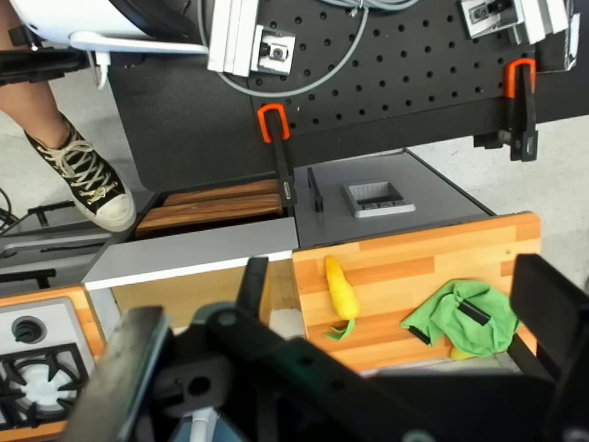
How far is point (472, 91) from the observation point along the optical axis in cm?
57.6

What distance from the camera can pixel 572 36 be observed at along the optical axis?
526 mm

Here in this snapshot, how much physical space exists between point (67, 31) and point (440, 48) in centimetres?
41.4

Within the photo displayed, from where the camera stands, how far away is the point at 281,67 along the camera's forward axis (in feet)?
1.808

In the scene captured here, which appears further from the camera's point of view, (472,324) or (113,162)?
(113,162)

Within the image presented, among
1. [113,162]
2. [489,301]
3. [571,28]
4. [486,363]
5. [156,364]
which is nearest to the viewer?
[156,364]

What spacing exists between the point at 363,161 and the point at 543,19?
604 mm

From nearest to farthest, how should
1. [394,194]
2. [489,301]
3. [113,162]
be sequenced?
[489,301] → [394,194] → [113,162]

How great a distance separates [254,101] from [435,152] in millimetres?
852

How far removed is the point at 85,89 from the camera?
1.147 meters

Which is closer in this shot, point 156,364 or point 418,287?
point 156,364

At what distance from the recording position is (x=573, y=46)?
536mm

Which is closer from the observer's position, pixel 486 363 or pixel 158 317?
pixel 158 317

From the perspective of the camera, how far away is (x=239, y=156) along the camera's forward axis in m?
0.620

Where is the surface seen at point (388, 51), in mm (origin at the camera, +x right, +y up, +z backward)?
(118, 212, -557)

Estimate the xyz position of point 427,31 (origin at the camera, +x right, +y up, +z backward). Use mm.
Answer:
(165, 235, -549)

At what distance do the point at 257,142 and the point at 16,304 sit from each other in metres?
0.451

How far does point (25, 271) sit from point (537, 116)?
2.813 ft

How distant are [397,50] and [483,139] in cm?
19.1

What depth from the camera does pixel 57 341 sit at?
0.725 meters

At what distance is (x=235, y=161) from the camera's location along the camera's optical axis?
623 mm

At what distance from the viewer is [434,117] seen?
0.593 meters

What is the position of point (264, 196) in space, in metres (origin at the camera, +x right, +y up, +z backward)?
(-0.066, 0.055, -0.996)
